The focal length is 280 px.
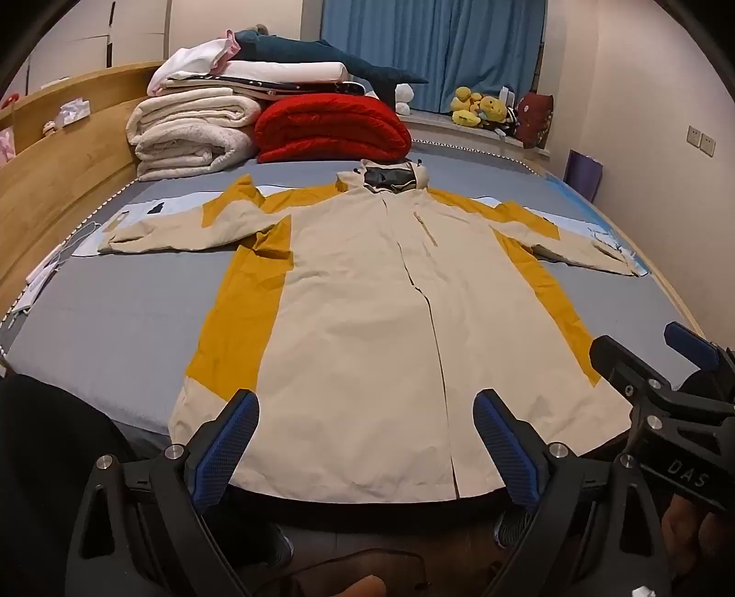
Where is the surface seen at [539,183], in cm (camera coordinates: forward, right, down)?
(93.9, 72.5, -53.3)

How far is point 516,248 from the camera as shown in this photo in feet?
1.61

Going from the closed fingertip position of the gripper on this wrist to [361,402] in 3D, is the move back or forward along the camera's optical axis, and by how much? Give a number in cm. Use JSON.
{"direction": "forward", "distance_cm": 12.5}

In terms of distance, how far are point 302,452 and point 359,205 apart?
0.49m

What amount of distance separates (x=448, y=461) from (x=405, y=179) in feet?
1.99

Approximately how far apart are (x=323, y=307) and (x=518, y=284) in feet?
1.01

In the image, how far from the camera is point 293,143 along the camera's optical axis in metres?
0.78

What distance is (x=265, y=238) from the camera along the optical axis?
43.7 centimetres

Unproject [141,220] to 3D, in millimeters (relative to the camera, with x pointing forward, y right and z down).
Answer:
(500, -551, -220)

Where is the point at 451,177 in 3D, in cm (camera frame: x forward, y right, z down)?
(80.6, 27.0, -42.3)

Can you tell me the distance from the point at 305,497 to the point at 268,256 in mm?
348

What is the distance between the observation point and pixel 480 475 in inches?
8.23

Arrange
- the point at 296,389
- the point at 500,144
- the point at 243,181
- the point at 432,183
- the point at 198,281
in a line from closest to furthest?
the point at 296,389
the point at 198,281
the point at 243,181
the point at 432,183
the point at 500,144

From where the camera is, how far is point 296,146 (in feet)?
2.55

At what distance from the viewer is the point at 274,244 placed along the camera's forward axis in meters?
0.43

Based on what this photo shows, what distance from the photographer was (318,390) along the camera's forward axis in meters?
0.26

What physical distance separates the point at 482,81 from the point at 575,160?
0.96 meters

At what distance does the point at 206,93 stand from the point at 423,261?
92.9 cm

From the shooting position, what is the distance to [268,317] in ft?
1.08

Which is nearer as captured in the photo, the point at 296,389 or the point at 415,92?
the point at 296,389

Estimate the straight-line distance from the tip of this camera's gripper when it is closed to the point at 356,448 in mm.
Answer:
125

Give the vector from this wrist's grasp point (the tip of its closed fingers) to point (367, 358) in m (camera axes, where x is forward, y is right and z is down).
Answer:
(0.162, 0.001, 0.015)

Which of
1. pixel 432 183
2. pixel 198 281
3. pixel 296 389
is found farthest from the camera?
pixel 432 183

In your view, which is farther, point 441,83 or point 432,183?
point 441,83

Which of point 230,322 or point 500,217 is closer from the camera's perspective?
point 230,322

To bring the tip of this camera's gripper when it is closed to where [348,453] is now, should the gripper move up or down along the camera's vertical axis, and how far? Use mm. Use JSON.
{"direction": "down", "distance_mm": 88}

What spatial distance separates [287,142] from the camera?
77.3cm
